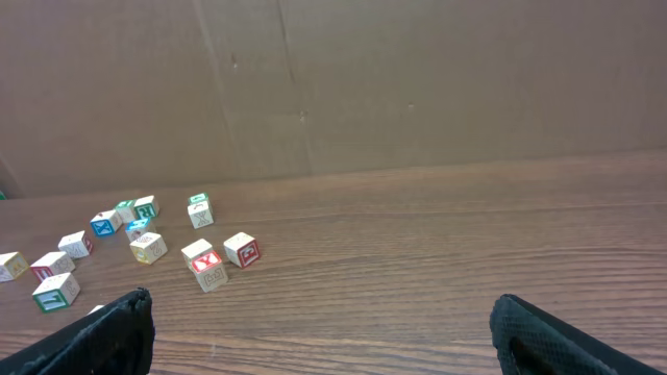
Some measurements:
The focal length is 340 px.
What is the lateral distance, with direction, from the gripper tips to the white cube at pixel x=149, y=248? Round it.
Should be 25cm to the left.
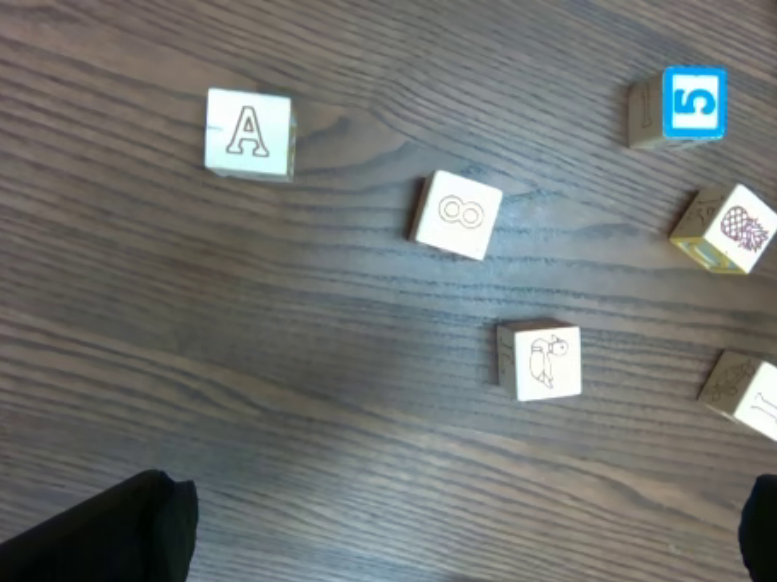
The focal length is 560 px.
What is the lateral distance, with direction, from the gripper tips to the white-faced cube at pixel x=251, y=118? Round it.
Should be 7cm to the left.
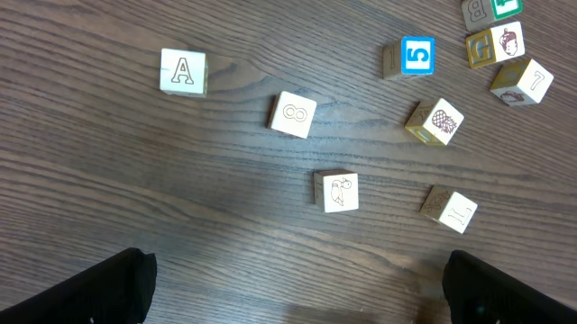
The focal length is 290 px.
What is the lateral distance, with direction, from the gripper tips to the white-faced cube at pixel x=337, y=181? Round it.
Should be 4cm to the right.
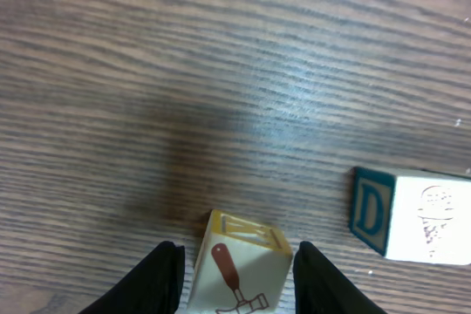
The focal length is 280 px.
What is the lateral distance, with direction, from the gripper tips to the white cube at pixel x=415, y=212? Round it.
Should be 6cm to the right.
